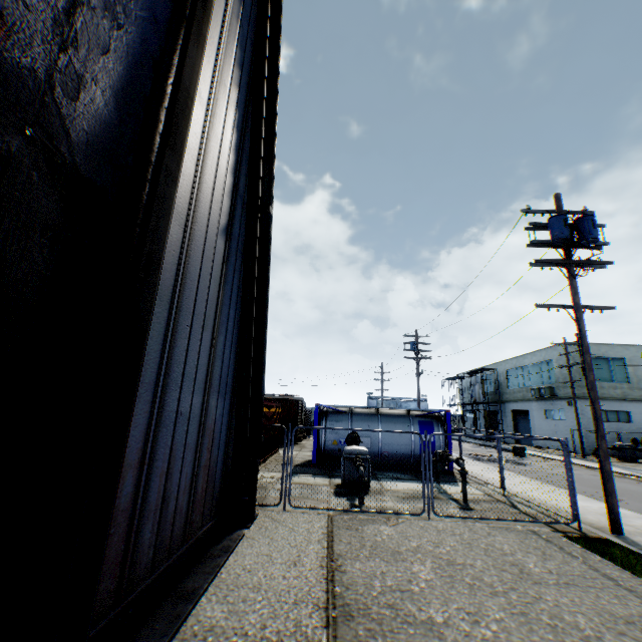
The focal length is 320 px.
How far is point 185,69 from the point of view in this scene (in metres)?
3.19

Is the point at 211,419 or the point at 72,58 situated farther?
the point at 211,419

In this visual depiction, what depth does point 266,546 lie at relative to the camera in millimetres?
5074

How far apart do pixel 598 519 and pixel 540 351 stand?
94.9 feet

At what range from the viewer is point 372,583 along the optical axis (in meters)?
4.11

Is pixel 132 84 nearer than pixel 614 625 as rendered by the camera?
Yes

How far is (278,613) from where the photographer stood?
341 cm

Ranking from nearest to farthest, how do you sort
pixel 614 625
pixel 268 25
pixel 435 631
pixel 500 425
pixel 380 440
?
1. pixel 435 631
2. pixel 614 625
3. pixel 268 25
4. pixel 380 440
5. pixel 500 425

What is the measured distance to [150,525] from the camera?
10.6ft

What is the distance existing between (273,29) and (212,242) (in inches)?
226

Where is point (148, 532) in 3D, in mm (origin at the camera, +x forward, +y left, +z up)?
(3188, 1708, -2097)

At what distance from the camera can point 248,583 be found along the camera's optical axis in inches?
156

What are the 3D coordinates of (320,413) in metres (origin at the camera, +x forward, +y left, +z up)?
(16.72, 0.03, -4.83)

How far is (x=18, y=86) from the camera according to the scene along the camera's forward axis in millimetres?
1709

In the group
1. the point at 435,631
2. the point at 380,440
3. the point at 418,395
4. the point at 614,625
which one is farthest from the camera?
the point at 418,395

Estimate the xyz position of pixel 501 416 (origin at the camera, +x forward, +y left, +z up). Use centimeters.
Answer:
(3956, -2219, -1181)

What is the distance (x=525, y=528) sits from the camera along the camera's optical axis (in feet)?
21.5

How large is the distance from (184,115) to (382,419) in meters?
15.7

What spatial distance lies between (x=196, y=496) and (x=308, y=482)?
886 centimetres

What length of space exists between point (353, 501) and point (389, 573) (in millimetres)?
5855

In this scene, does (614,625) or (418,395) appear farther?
(418,395)

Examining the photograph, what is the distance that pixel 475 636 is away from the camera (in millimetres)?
3197

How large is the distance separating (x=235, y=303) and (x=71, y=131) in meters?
3.76
